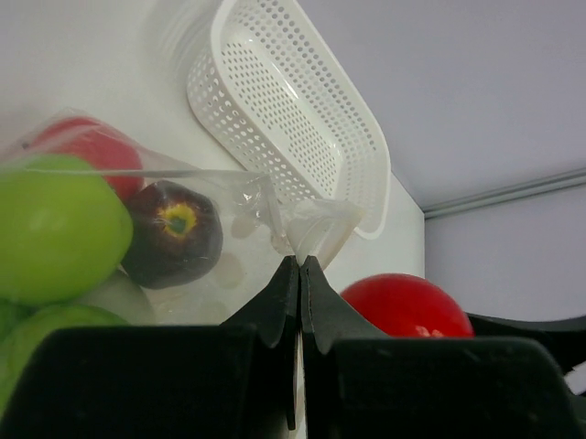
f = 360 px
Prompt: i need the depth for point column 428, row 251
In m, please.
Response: 0.922 metres

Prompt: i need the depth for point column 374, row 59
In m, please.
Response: 0.628 metres

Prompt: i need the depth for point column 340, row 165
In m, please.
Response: 0.634 metres

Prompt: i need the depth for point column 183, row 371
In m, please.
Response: 0.032 metres

